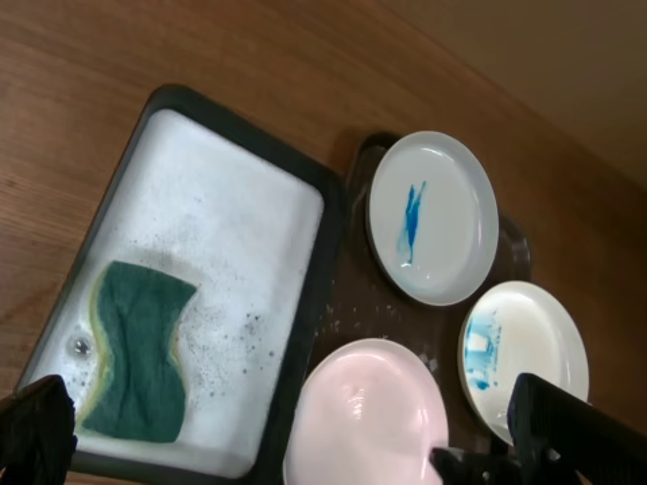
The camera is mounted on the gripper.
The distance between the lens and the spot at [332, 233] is 42 cm.
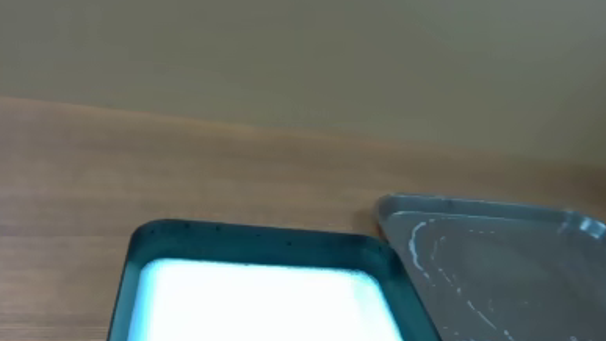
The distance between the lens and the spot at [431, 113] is 67 cm.
